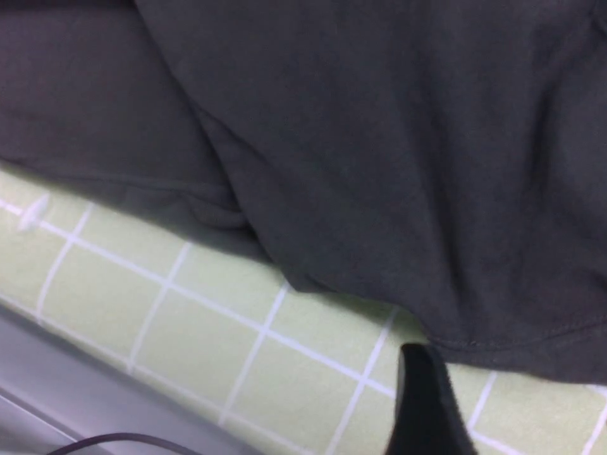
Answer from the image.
**What depth does the camera see the surface at (306, 285) at?**
249 mm.

**I want to know how far the surface at (324, 320) is from the camera.**
253 mm.

**Is the surface at (358, 278) more distant from the camera than 170 mm? (Y/N)**
Y.

**Tell me the distance from the camera to the surface at (332, 340).**
252 mm.

**What's the camera's distance to the surface at (24, 303)?**
264 mm.

**How far is the surface at (547, 379) from me, looking through this camera?**
238 mm.

